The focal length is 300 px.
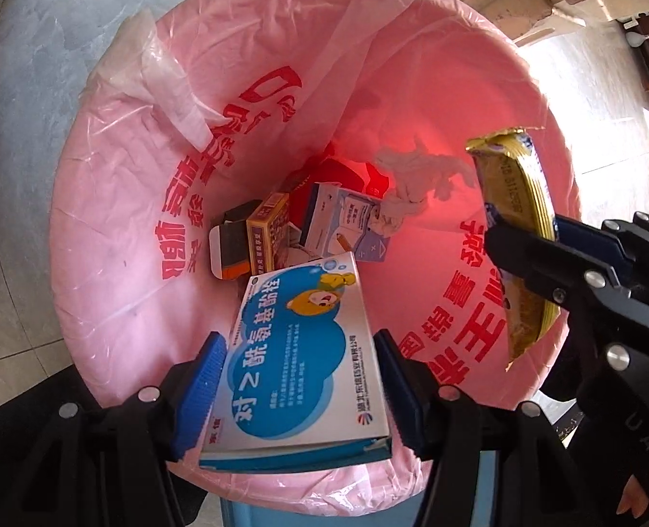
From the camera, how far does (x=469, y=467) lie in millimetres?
49

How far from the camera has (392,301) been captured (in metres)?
0.271

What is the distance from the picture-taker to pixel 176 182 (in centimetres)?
15.0

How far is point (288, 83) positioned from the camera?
5.87 inches

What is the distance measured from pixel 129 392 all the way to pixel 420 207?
0.810 ft

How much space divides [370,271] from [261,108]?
0.203 m

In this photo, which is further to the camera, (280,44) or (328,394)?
(280,44)

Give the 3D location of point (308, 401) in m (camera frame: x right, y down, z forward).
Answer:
(-0.004, 0.043, 0.084)

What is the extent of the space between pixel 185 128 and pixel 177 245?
7.8cm

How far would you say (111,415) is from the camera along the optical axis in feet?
0.204

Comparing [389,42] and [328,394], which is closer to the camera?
[328,394]

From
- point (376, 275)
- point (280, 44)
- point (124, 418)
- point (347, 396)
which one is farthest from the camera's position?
point (376, 275)

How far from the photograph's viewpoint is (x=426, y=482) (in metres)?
0.131

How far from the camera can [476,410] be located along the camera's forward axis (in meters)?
0.068

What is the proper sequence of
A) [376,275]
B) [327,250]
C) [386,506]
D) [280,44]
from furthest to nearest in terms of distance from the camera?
1. [376,275]
2. [327,250]
3. [386,506]
4. [280,44]

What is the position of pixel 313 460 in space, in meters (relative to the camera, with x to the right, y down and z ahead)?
(-0.002, 0.055, 0.070)

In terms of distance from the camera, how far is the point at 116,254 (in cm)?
10.1

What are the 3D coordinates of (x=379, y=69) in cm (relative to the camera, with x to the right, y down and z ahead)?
(3.2, -10.7, 13.7)

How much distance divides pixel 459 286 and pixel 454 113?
0.435 ft

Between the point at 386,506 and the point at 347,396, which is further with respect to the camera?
the point at 386,506

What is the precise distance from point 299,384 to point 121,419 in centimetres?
5.7

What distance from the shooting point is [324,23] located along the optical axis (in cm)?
9.8

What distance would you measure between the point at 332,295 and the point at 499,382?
0.127 metres
